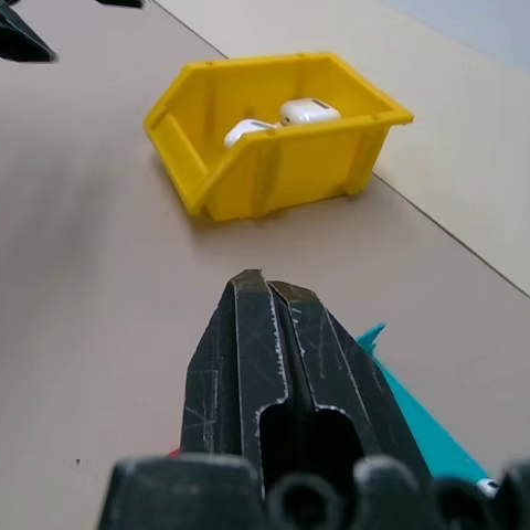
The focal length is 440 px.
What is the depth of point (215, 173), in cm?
27.4
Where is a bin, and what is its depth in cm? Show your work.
Location: (287, 166)
Edges: (156, 148), (411, 116)
Span in the image = √((411 − 156)² + (148 − 116)²) = 257 px
Real span ≈ 19.1 cm
Distance from the camera = focal length × real span / span in the image = 440 × 19.1 / 257 = 32.7 cm
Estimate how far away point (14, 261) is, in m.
0.28
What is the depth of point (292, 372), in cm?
6.4
